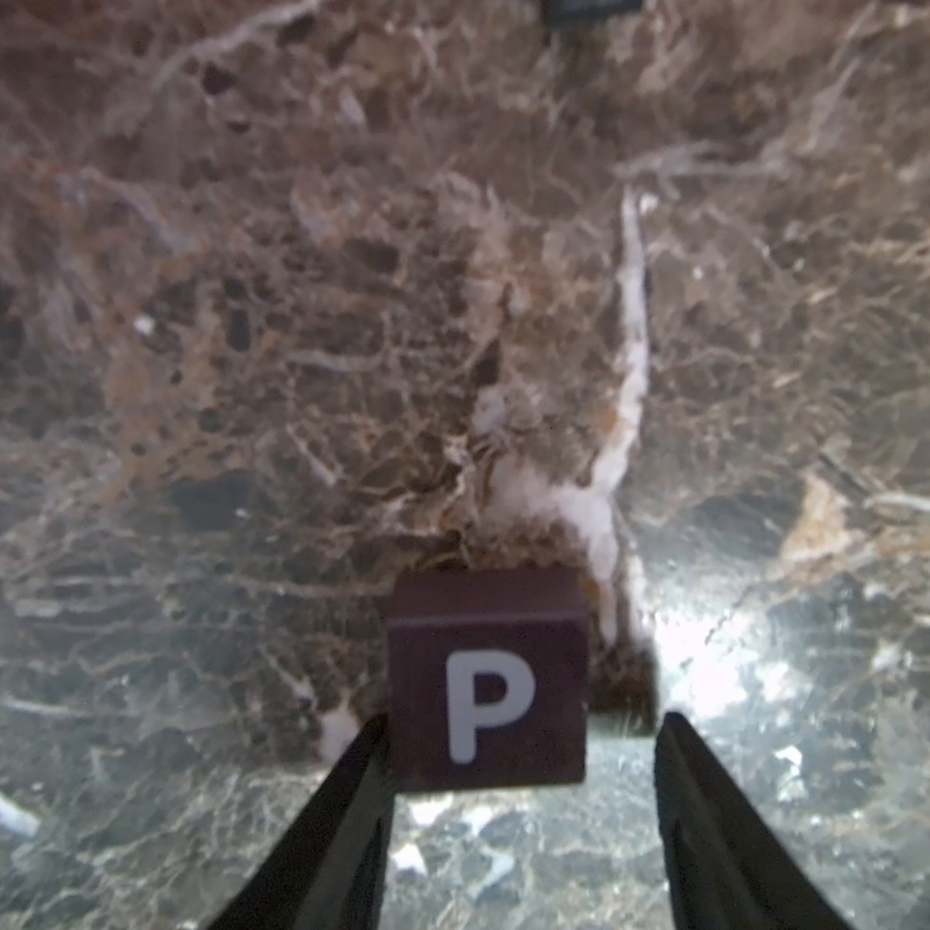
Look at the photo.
The block at (486,630) sits 76 mm from the camera.
The width across the block at (486,630) works out to 29 mm.
